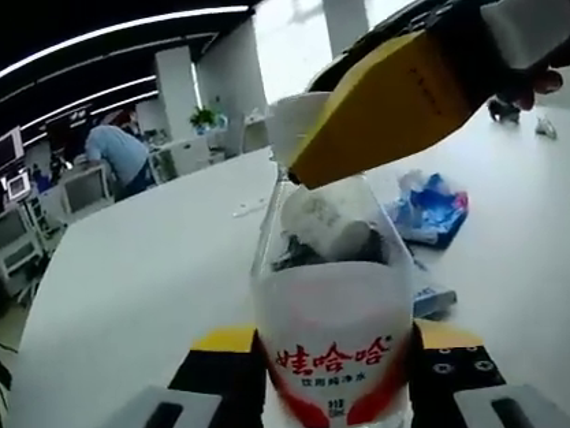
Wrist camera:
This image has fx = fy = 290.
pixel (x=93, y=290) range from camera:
14.5 inches
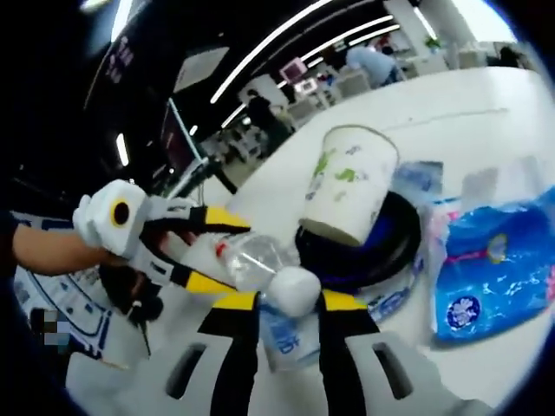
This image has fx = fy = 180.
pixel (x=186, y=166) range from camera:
23.1 inches
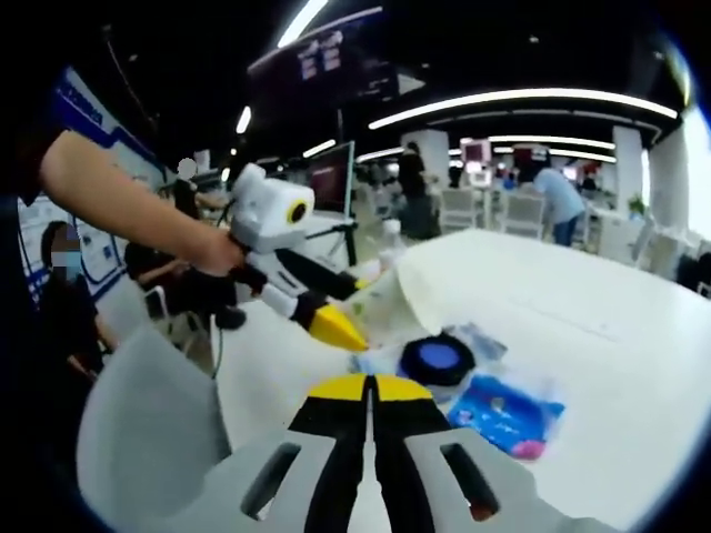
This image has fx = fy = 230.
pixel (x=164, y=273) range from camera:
47.2 inches
